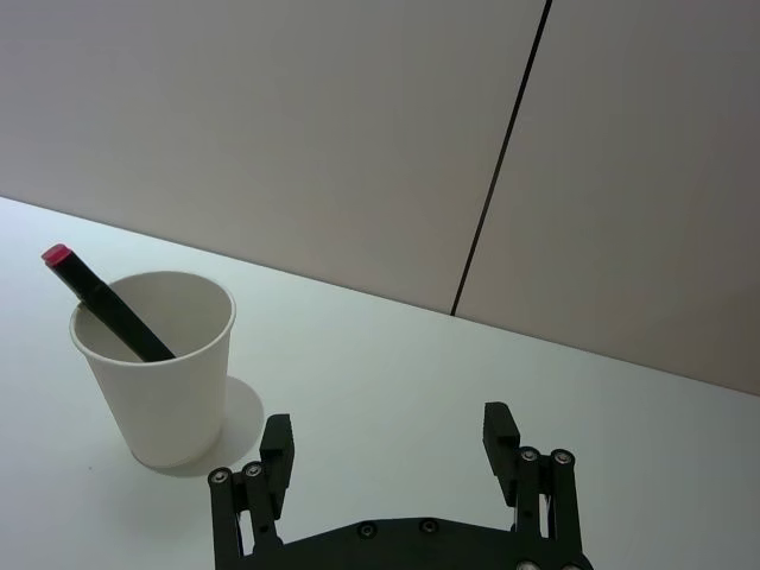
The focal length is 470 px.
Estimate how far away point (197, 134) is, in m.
0.458
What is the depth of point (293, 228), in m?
0.494
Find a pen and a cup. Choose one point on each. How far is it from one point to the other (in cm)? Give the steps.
Pen: pixel (108, 303), depth ~ 27.3 cm
Cup: pixel (160, 393), depth ~ 26.0 cm
Difference across the image ~ 6.2 cm
Depth difference = 27.3 - 26.0 = 1.3 cm
Distance = sqrt(difference across the image**2 + depth difference**2) = sqrt(6.2**2 + 1.3**2) = 6.3 cm
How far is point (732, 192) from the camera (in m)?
0.367
